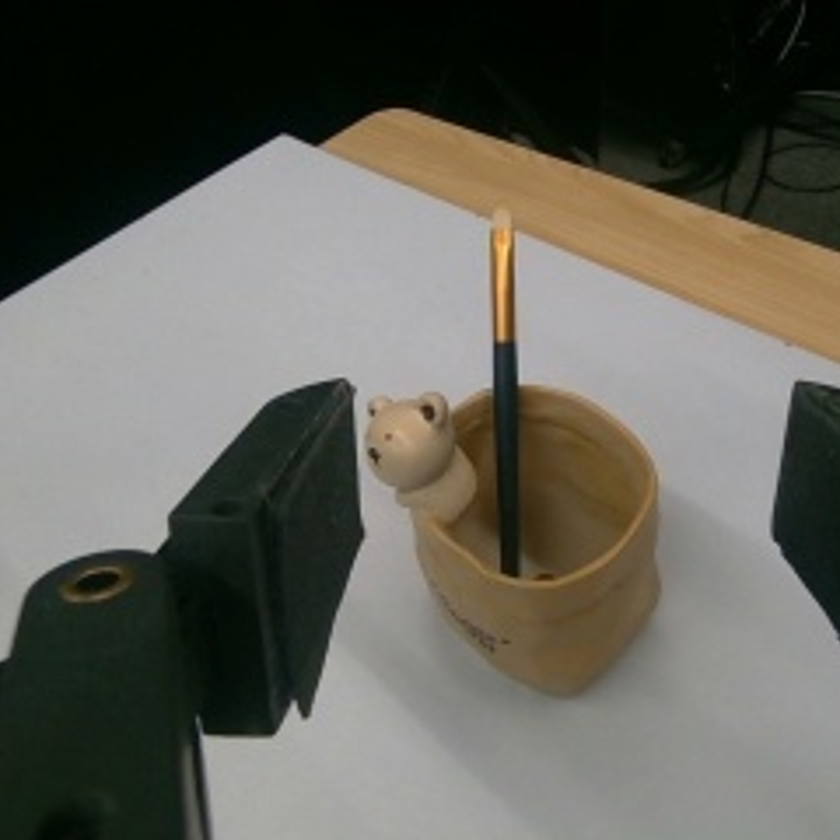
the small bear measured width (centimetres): 2.4
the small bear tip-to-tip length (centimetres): 3.7
